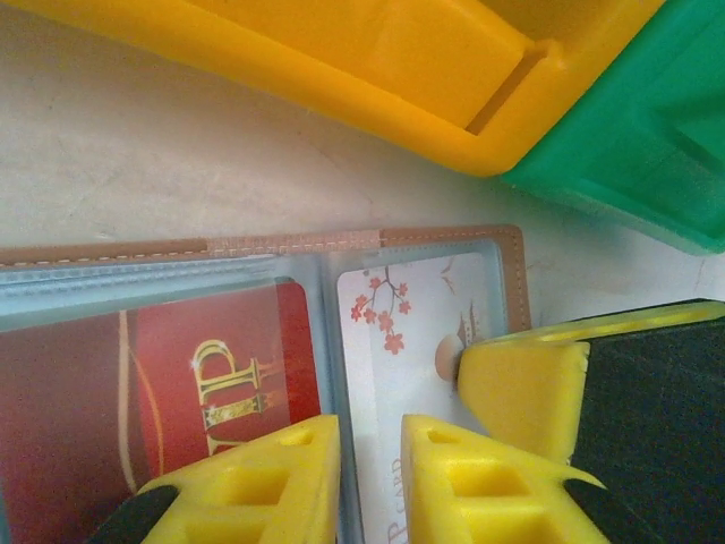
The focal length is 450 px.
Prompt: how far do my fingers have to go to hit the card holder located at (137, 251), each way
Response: 4.6 cm left; 3.8 cm up; 1.1 cm forward.

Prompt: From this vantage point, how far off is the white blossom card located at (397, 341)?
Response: 11.1 cm.

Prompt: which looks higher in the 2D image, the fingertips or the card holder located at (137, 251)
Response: The card holder located at (137, 251).

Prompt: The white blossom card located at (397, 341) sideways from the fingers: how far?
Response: 0.7 cm right.

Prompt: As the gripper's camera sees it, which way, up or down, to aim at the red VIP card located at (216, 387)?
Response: Up.

